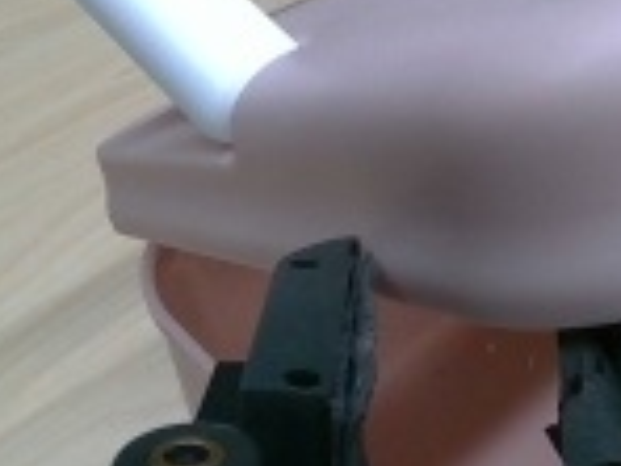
Checking: how far is point x=572, y=262 from my camera right now? Give it in cm. Answer in JSON.
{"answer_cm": 8.5}
Camera-wise, point x=237, y=291 or point x=119, y=312, which is closer? Answer in JSON.
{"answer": "point x=237, y=291"}
From the camera, how far is point x=488, y=400? Give it in cm. Answer in JSON.
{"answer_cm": 31.7}
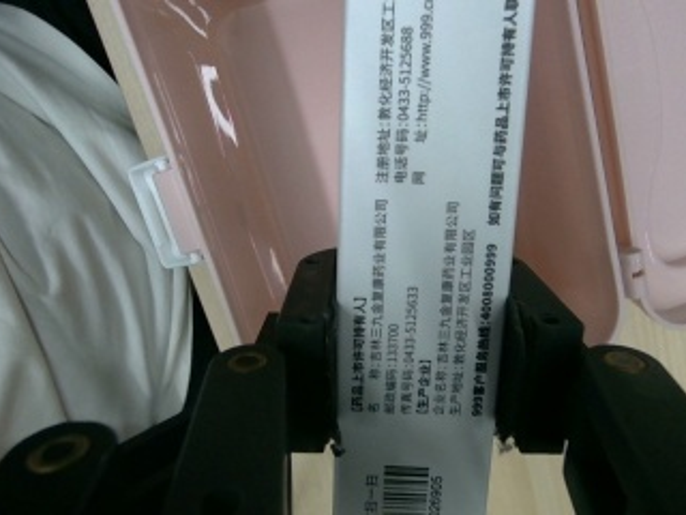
Checking: how far is point x=314, y=91 from my camera right now? Give it in cm. Answer in JSON.
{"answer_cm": 28.9}
Camera-wise, point x=502, y=69 or point x=614, y=149, which is closer? Answer in JSON.
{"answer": "point x=502, y=69"}
From the camera, how far is point x=380, y=202? Give it in cm. Answer in JSON.
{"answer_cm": 7.8}
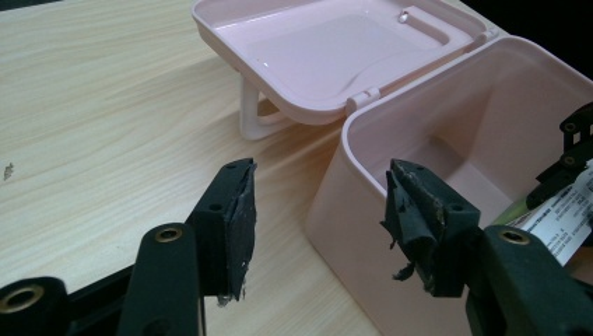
Checking: how far is point x=109, y=115 from my camera right now? Give it in cm. Answer in JSON.
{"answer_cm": 28.8}
Camera-wise, point x=323, y=38 or point x=79, y=74, which is closer? Answer in JSON.
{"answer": "point x=323, y=38"}
From the camera, how far is point x=39, y=51? Give it in cm. Answer in JSON.
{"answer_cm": 31.6}
